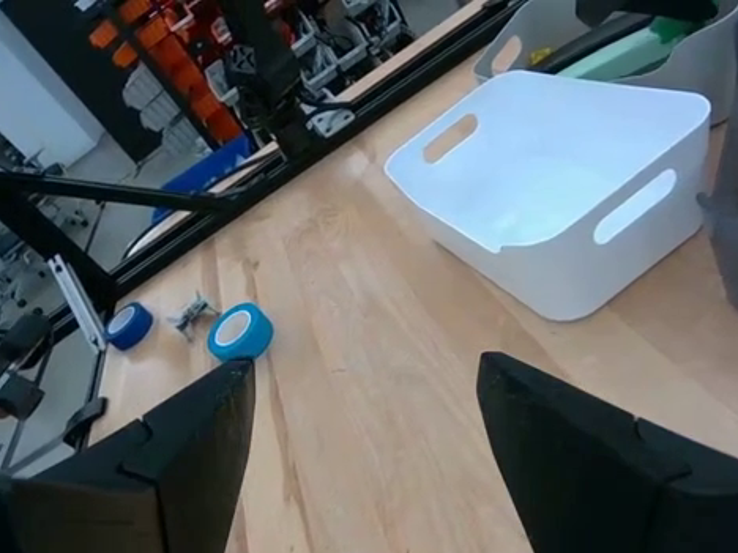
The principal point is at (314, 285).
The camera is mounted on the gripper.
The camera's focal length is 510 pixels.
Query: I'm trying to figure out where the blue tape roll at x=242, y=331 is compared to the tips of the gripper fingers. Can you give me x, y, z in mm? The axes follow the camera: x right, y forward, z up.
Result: [-79, 367, -23]
